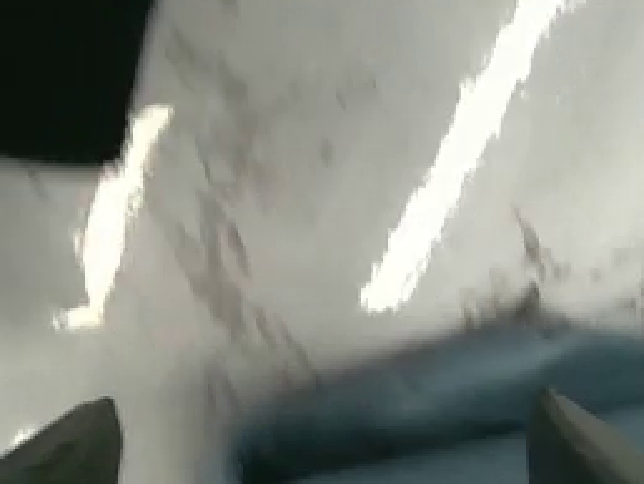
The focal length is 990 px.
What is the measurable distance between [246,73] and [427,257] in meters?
0.052

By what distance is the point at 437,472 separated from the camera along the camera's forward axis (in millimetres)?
184

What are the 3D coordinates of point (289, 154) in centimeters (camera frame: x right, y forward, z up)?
(-0.5, 15.4, 1.3)

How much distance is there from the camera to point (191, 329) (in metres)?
0.168

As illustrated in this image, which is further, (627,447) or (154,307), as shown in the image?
(154,307)

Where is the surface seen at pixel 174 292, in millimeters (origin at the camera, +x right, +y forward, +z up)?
(-24, 162, -8)

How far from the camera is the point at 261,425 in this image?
18.7 cm

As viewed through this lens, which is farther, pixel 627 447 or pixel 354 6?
pixel 354 6

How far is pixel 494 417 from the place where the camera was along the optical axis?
7.70 inches

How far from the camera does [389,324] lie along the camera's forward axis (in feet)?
0.601

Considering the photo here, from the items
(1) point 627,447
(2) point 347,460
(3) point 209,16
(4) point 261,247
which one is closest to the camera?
(1) point 627,447

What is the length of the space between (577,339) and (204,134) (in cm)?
9.5

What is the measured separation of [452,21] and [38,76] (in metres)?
0.066

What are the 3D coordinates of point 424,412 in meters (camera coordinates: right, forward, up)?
(0.020, 0.191, -0.033)

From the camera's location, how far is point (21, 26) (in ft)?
0.353

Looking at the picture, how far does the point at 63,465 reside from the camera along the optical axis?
11.3 cm

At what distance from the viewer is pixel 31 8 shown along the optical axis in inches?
4.22

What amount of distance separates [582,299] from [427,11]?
0.251 ft

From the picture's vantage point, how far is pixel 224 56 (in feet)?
0.462

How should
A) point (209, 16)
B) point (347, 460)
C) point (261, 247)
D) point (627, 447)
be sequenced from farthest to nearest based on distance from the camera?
point (347, 460) → point (261, 247) → point (209, 16) → point (627, 447)

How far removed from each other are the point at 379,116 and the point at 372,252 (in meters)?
0.027

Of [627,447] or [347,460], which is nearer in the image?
[627,447]

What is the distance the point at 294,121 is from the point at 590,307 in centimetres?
8.2
